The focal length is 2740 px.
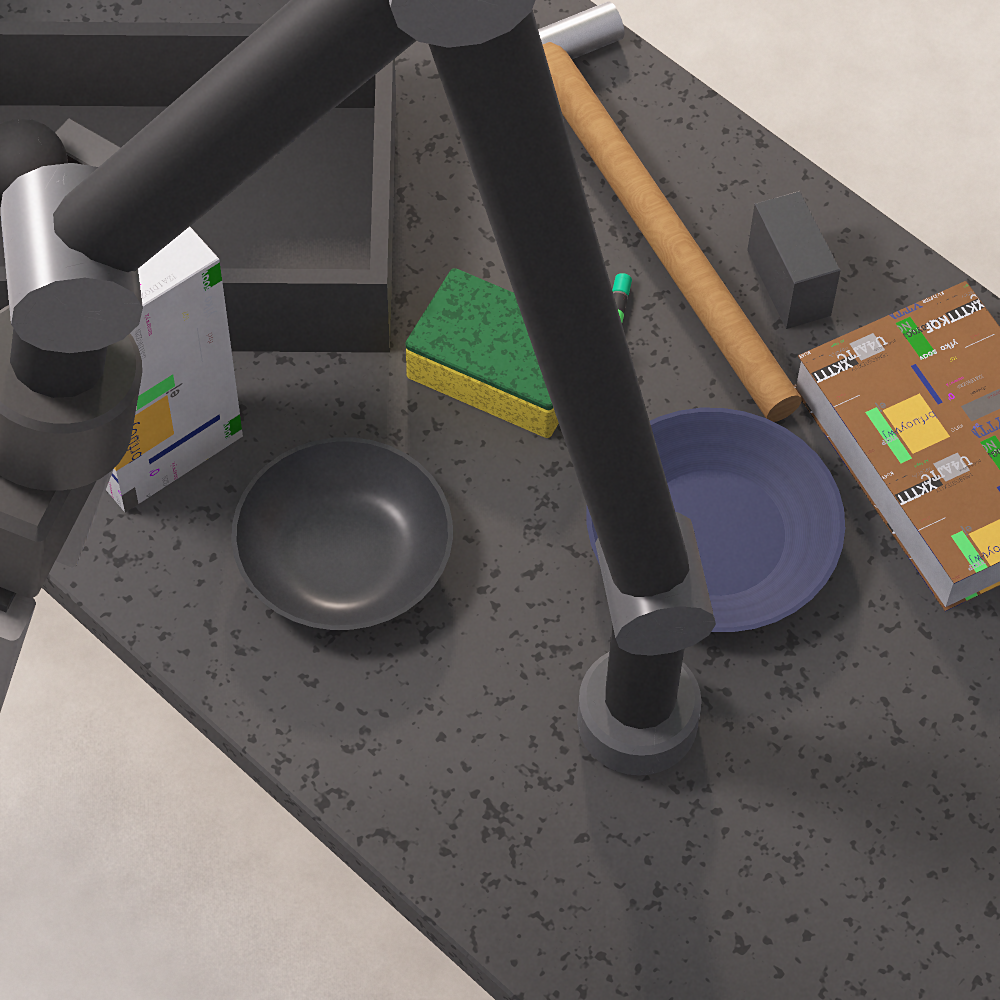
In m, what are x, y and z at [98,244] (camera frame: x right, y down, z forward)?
(-0.159, -0.101, 1.085)

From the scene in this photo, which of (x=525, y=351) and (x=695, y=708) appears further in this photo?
(x=525, y=351)

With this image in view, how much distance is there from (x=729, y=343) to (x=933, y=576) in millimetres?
195

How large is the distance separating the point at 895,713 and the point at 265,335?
449 mm

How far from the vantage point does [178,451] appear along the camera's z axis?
1.634 metres

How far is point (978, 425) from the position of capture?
164.2 centimetres

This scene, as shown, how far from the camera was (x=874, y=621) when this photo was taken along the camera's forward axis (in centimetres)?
161.5

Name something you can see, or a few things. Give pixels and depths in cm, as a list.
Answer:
- plate (750,511): 164.7 cm
- bowl (342,533): 163.6 cm

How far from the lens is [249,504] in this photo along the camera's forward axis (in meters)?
1.623

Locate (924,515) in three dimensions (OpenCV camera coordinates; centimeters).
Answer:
(25.0, 0.9, 161.0)

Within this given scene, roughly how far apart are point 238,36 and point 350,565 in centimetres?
35.9

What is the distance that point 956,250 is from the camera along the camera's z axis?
2559 mm

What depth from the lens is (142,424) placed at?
1.584 metres

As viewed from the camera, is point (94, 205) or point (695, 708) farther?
point (695, 708)

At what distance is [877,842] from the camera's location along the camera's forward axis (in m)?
1.544

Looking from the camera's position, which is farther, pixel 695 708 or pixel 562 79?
pixel 562 79

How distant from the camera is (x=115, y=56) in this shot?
175.2 cm

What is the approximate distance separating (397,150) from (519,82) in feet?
2.515
